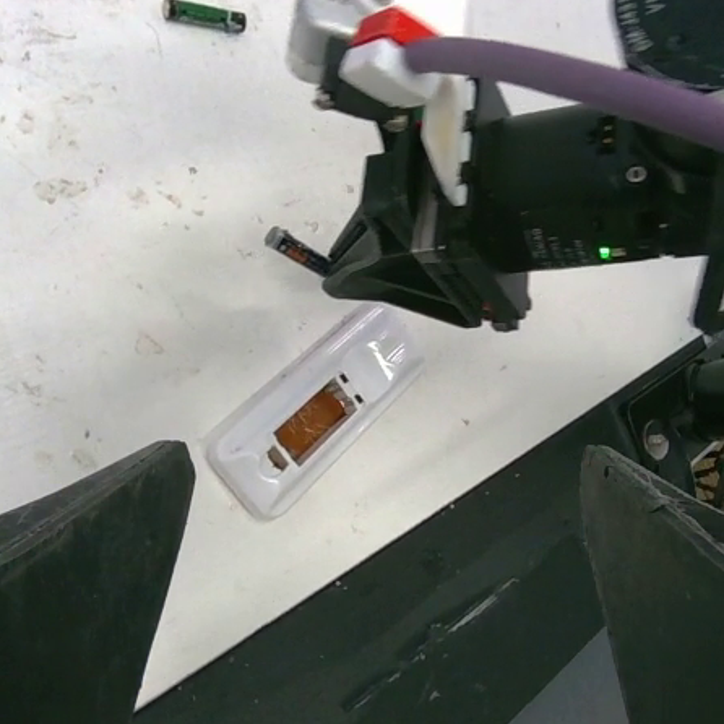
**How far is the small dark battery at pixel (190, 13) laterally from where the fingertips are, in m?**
0.112 m left

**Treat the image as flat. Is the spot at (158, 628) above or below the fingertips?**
below

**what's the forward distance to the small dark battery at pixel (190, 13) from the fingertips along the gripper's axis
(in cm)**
~29.3 cm

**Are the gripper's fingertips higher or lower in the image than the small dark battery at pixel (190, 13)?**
lower

